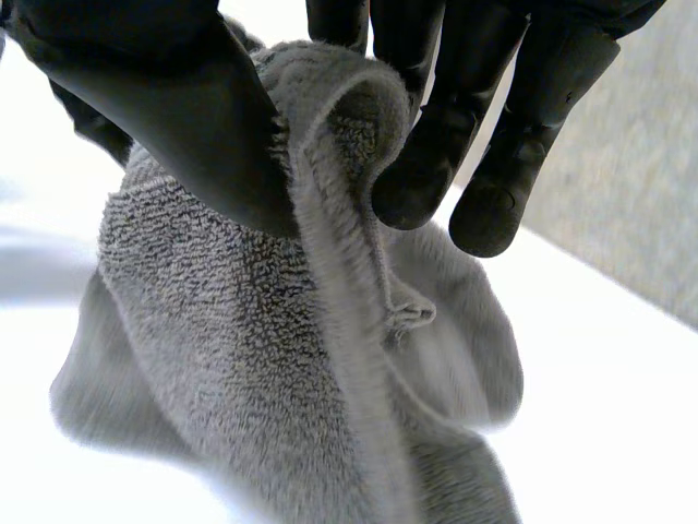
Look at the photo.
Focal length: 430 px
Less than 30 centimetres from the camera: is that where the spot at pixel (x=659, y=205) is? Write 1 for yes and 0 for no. 0
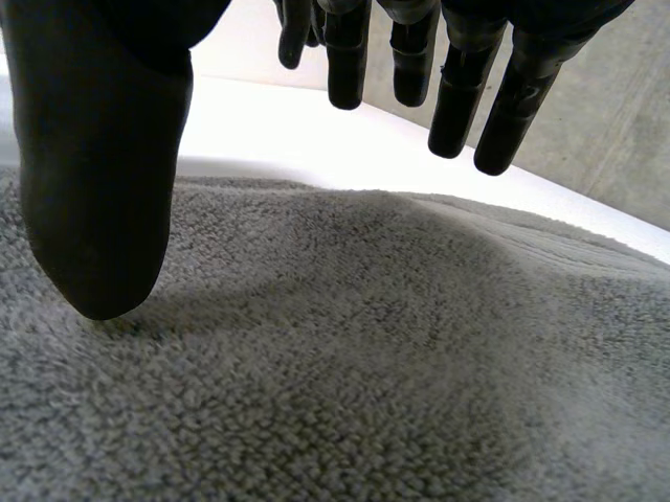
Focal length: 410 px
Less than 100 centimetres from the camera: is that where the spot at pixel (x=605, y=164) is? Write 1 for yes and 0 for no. 1
